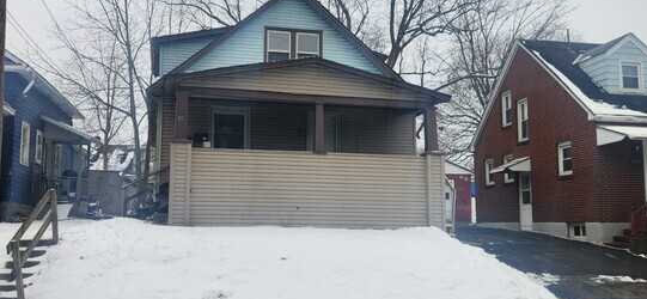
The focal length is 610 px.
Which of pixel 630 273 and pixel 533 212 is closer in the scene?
pixel 630 273

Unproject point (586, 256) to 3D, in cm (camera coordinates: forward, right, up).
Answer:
(1423, 612, -249)

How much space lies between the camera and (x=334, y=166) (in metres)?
14.4

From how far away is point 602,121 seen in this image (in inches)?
678

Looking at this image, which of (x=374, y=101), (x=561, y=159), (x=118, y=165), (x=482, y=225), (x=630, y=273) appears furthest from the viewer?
(x=118, y=165)

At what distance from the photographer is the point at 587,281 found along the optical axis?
1148 centimetres

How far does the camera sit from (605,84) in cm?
1919

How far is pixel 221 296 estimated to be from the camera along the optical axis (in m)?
8.84

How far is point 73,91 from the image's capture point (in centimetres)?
3107

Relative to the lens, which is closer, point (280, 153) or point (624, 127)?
point (280, 153)

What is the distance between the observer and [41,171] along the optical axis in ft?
63.4

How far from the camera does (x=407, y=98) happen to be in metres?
15.0

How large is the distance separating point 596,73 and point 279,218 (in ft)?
39.4

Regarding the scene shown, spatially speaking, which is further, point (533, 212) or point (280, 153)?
point (533, 212)

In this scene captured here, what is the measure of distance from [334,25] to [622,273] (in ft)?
35.0

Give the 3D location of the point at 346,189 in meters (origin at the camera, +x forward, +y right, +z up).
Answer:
(14.41, 0.54, -0.95)

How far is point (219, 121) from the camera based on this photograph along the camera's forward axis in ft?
56.2

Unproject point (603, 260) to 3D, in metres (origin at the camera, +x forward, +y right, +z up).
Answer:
(13.85, 6.34, -2.51)

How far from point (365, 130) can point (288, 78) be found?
4201 mm

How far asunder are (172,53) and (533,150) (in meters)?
12.5

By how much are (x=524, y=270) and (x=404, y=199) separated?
137 inches

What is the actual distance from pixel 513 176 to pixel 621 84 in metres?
5.05

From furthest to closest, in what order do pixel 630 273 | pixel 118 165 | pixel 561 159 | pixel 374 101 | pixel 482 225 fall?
1. pixel 118 165
2. pixel 482 225
3. pixel 561 159
4. pixel 374 101
5. pixel 630 273
